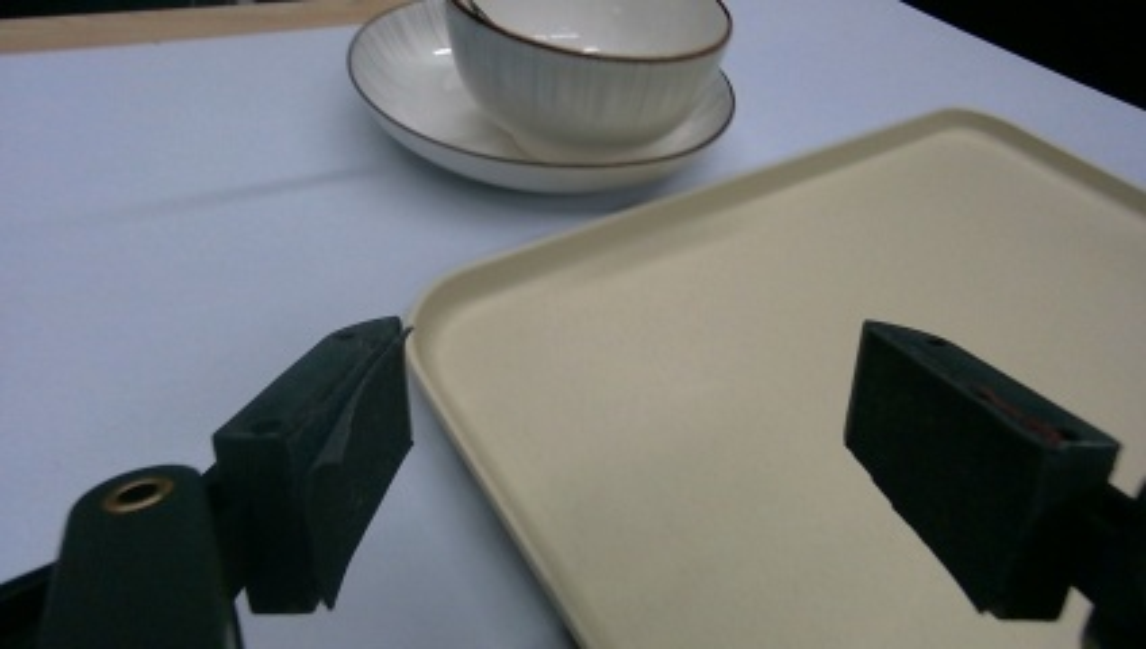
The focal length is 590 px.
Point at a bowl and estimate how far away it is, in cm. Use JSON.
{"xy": [587, 74], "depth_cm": 20.2}
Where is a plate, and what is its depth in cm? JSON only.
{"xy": [398, 60], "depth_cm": 29.3}
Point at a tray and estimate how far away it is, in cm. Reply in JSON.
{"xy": [633, 352], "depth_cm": 20.6}
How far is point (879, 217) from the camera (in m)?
0.285
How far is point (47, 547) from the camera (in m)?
0.137
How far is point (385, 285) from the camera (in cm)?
21.4
